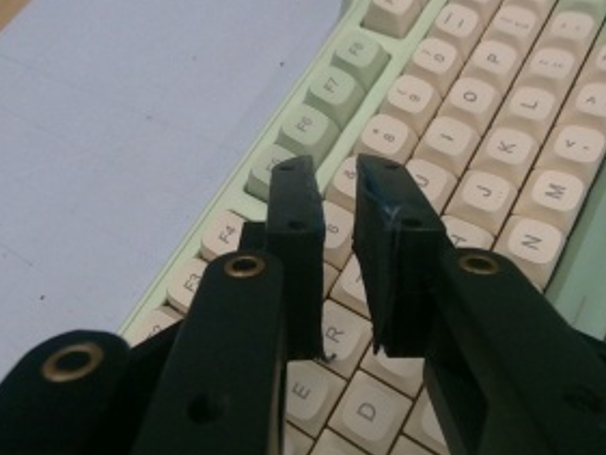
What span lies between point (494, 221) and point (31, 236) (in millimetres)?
204

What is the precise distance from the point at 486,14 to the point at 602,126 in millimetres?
62

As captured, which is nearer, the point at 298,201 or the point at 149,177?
the point at 298,201

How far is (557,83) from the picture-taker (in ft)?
0.519

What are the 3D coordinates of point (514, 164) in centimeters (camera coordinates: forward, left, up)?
(14.8, -6.7, 2.0)

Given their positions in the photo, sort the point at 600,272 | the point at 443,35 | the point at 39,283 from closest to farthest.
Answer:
the point at 600,272, the point at 443,35, the point at 39,283

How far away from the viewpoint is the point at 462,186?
0.149m

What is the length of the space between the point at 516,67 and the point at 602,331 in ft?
0.313

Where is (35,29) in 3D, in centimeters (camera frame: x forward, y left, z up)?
(29.6, 16.9, 12.5)

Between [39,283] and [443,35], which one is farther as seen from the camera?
[39,283]

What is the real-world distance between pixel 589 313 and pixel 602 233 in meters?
0.025

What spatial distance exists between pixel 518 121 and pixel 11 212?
9.10 inches

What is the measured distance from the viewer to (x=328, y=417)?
132 mm

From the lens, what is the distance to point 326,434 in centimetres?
12.8

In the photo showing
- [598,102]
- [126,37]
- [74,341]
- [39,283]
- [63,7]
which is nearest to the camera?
[74,341]

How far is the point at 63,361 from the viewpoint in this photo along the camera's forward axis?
6.1 centimetres

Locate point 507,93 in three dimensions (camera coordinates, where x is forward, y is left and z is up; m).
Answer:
(0.165, -0.073, 0.048)

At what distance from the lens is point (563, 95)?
6.24 inches

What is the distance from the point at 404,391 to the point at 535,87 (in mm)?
112

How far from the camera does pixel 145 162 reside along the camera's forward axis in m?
0.226

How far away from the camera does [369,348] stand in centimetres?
13.5

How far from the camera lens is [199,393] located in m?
0.054

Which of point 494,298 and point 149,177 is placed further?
point 149,177
